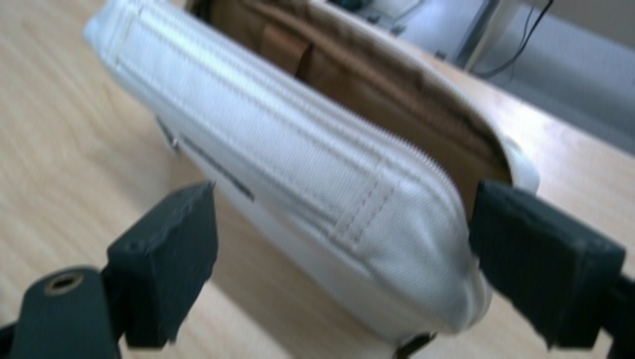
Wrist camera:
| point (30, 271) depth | 6.7 inches. |
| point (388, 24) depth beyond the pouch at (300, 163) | 58.9 inches. |
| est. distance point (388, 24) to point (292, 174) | 67.6 inches. |
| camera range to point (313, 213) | 3.8 inches. |
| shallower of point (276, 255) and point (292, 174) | Point (292, 174). |
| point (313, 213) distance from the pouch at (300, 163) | 0.6 inches. |
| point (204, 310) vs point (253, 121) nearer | Point (253, 121). |
